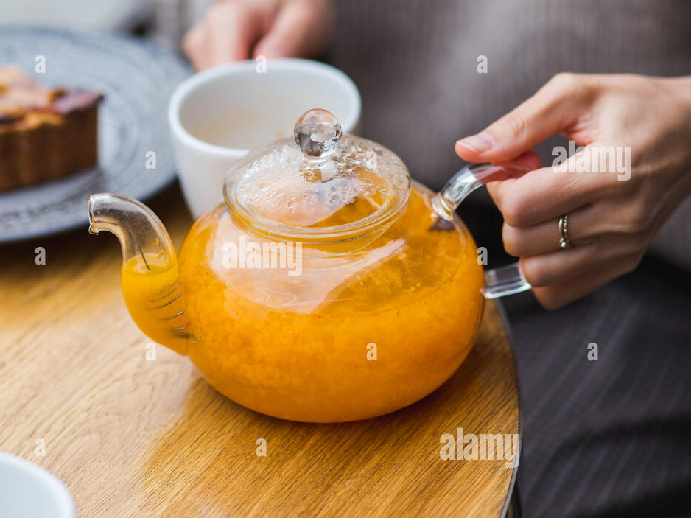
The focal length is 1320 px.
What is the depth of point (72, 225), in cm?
68.3
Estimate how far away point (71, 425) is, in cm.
59.0
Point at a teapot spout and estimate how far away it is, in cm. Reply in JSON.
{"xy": [144, 268], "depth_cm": 56.1}
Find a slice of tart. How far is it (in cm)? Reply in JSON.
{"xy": [4, 134], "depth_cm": 73.9}
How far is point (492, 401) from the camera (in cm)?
59.5
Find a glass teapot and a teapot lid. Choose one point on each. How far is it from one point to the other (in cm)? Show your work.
Glass teapot: at (314, 278), depth ≈ 54.5 cm
Teapot lid: at (318, 183), depth ≈ 54.9 cm
Difference in the image plane ≈ 4.0 cm
Depth difference = 54.9 - 54.5 = 0.4 cm
Total distance = √(difference in the image plane² + depth difference²) = √(4.0² + 0.4²) = 4.0 cm
